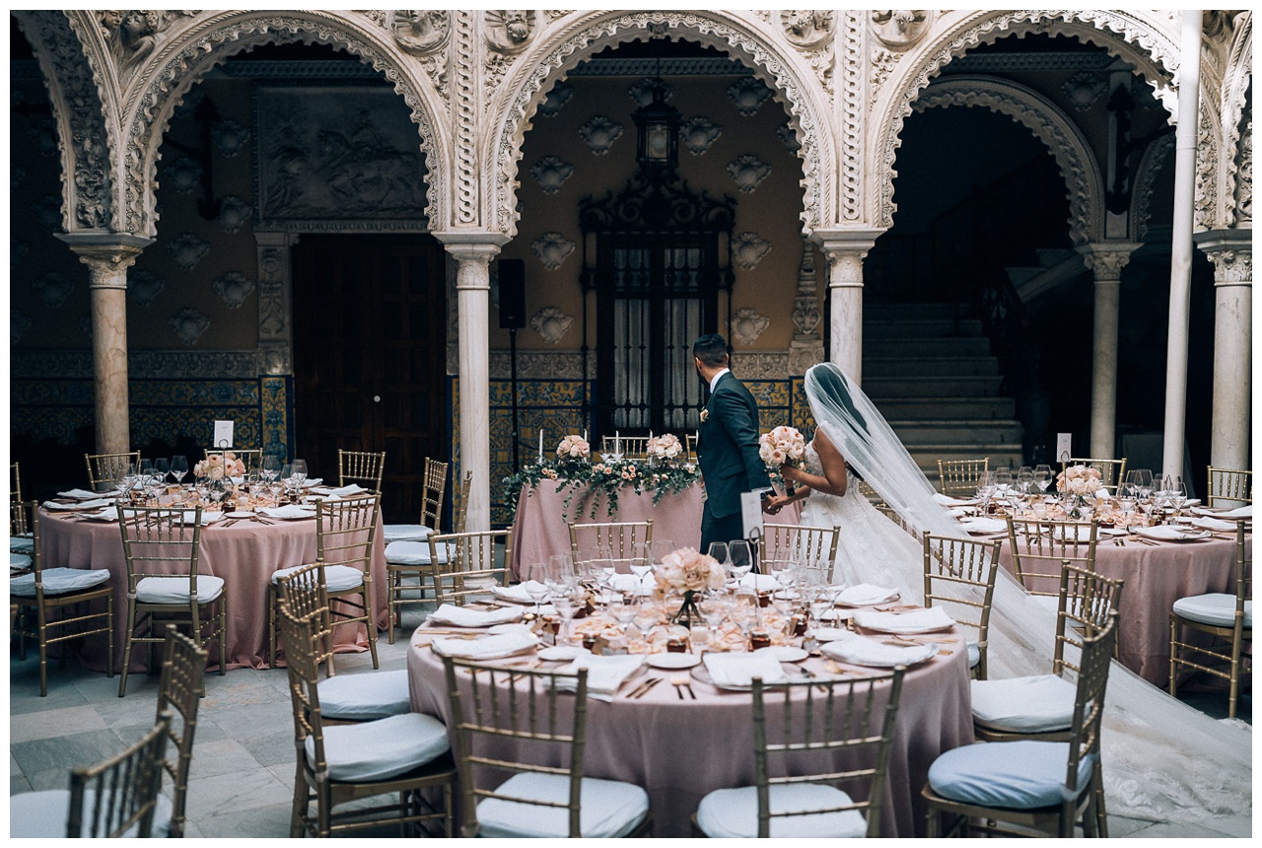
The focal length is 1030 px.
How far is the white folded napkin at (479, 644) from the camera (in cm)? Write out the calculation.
Edge pixels: (434, 651), (539, 640)
Actual span ~ 33.8 cm
Span in the image = sqrt((539 - 434)**2 + (651 - 640)**2) = 106 px
Depth = focal length * actual span / span in the image = 1030 * 33.8 / 106 = 328.4 cm
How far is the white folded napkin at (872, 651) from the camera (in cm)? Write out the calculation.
Edge pixels: (820, 647), (932, 658)
Actual span ~ 34.8 cm
Span in the image = sqrt((932 - 820)**2 + (658 - 647)**2) = 113 px
Depth = focal length * actual span / span in the image = 1030 * 34.8 / 113 = 317.2 cm
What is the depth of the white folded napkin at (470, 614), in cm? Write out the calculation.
Edge pixels: (429, 615), (521, 617)
Actual span ~ 32.7 cm
Span in the image = sqrt((521 - 429)**2 + (617 - 615)**2) = 92 px
Depth = focal length * actual span / span in the image = 1030 * 32.7 / 92 = 366.1 cm
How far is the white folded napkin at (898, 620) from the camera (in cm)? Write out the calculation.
Edge pixels: (856, 625), (953, 620)
Actual span ~ 33.8 cm
Span in the image = sqrt((953 - 856)**2 + (625 - 620)**2) = 97 px
Depth = focal length * actual span / span in the image = 1030 * 33.8 / 97 = 358.9 cm
